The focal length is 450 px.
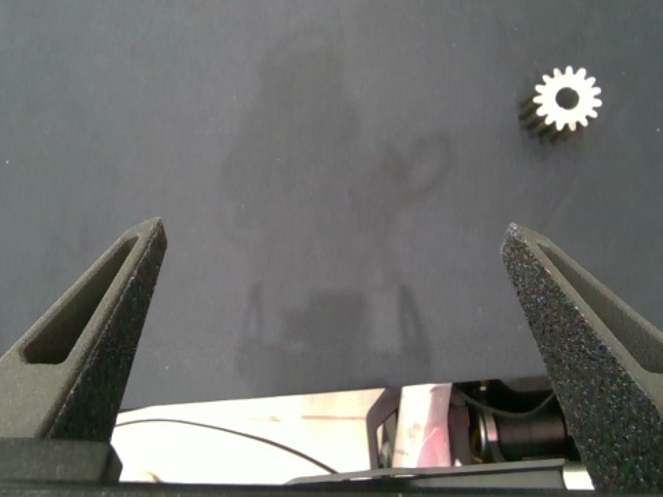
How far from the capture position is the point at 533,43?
329mm

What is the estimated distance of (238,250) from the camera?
319 millimetres

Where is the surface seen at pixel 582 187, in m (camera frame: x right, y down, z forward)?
(0.173, -0.043, 0.324)

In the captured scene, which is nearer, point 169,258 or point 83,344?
point 83,344

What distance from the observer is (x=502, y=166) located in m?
0.324

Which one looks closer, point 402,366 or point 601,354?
point 601,354

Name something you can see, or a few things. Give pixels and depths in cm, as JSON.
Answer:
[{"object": "gear", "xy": [567, 98], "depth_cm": 30.9}]

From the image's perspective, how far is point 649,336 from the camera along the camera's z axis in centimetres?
9.0

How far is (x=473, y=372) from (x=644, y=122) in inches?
8.30

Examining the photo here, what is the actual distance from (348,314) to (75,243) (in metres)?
0.207

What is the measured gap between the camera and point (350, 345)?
1.036 feet

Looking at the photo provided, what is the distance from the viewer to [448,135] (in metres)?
0.325

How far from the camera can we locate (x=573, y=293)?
0.098 meters

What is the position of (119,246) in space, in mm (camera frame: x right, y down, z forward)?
(-51, -1, 104)

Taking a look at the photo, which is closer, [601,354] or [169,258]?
[601,354]

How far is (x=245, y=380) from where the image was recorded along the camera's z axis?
12.35 inches

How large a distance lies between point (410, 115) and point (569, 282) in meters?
0.241
